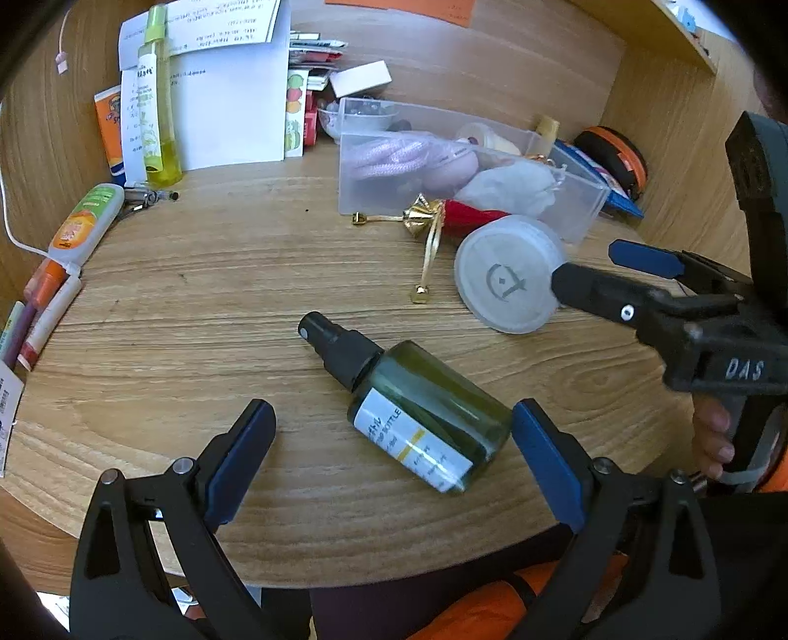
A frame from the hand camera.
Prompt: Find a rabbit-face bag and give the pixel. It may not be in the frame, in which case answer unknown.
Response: unknown

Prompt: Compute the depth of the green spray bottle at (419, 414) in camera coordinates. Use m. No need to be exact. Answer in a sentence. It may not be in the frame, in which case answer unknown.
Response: It's 0.10m away.

